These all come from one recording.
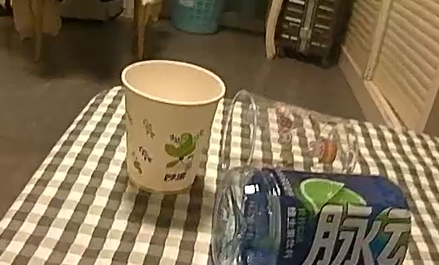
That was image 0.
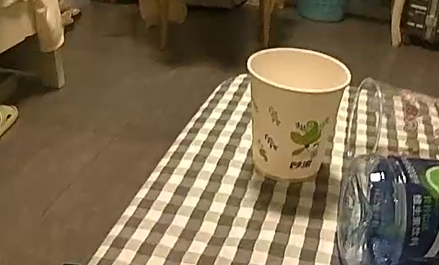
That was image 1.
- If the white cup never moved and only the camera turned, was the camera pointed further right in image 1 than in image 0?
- no
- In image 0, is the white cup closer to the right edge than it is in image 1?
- no
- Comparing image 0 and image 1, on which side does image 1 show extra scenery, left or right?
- left
